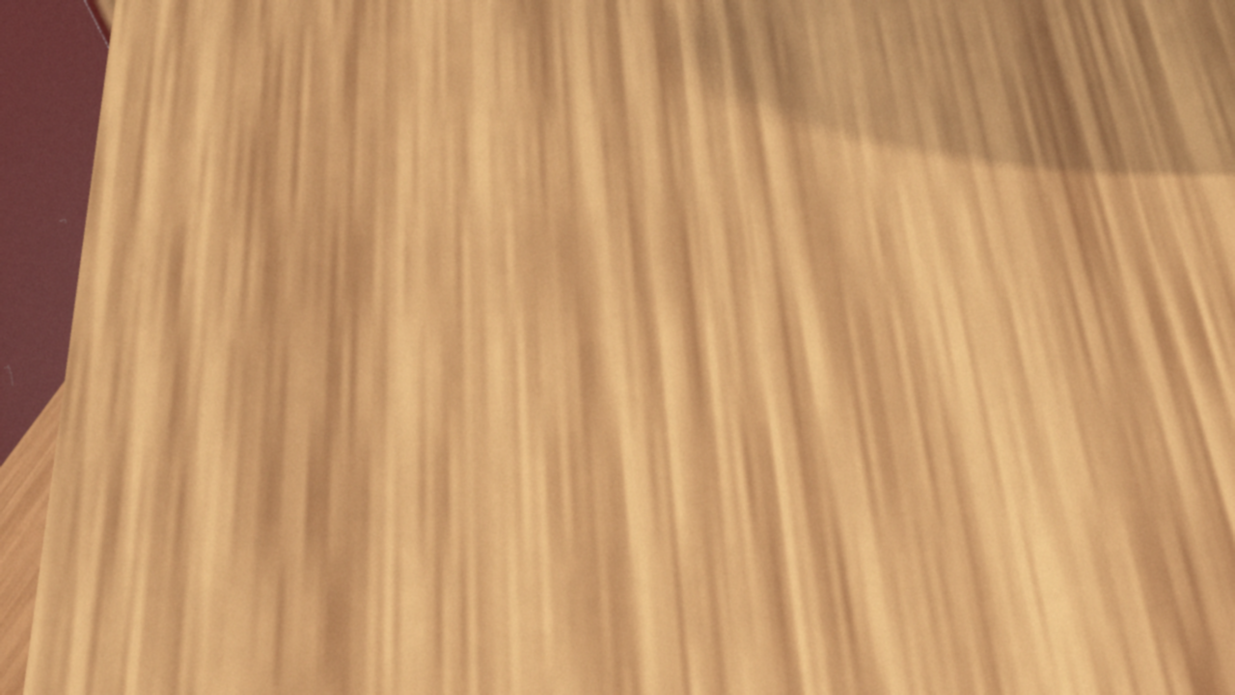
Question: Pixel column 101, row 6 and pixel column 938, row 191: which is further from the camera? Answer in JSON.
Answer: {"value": "pixel column 101, row 6"}

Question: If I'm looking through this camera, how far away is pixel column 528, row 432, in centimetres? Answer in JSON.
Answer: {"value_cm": 17.7}

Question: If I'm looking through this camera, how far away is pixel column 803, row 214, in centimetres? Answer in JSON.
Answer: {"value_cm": 19.1}

